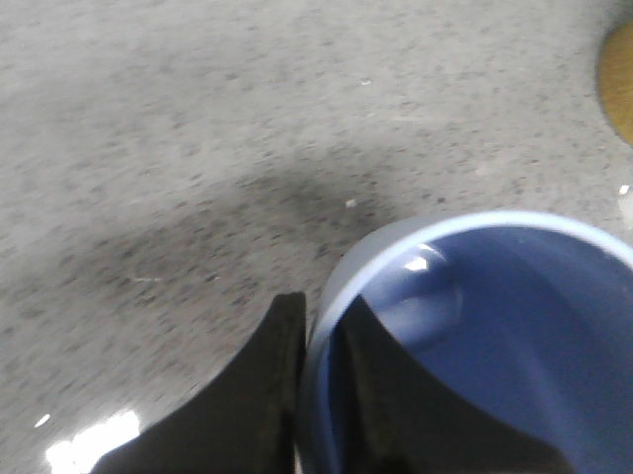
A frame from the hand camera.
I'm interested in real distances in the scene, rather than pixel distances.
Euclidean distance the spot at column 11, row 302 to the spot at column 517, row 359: 0.182 m
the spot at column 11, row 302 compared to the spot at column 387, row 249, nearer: the spot at column 387, row 249
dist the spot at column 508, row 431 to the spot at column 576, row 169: 0.224 m
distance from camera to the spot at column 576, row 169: 0.255 m
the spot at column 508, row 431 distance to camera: 0.066 m
